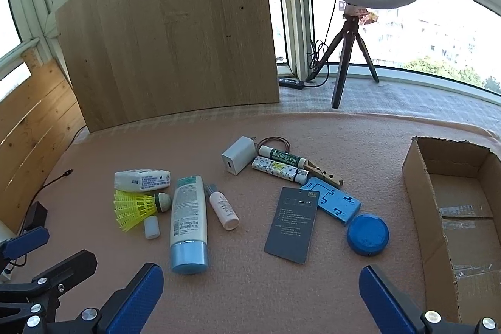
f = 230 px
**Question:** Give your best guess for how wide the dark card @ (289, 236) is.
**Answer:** Around 4.9cm across.

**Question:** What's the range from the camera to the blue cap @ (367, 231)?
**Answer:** 24.3cm or so.

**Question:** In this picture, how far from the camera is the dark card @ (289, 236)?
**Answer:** About 26.6cm from the camera.

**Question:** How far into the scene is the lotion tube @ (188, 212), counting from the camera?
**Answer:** Its depth is about 27.7cm.

